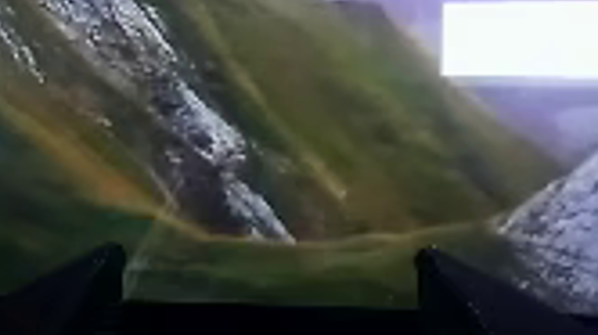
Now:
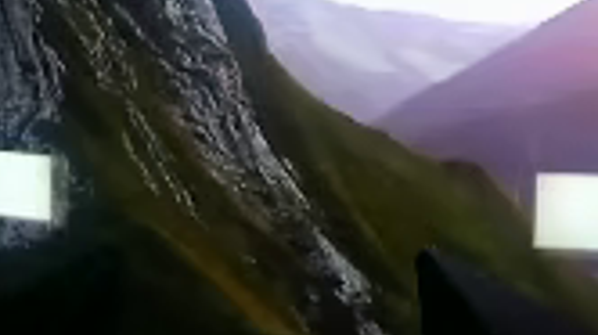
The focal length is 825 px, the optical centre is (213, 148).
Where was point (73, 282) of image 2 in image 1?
on the gripper
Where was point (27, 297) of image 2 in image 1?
on the gripper
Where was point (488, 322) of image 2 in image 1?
on the gripper
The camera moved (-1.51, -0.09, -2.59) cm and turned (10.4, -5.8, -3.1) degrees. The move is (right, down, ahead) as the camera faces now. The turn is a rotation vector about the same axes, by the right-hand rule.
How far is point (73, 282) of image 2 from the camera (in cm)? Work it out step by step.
Same point in image 1: it moves with the camera, so can't triangulate
Depth ≈ 14.1 cm
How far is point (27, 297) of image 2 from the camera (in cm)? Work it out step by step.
Same point in image 1: it moves with the camera, so can't triangulate
Depth ≈ 13.4 cm
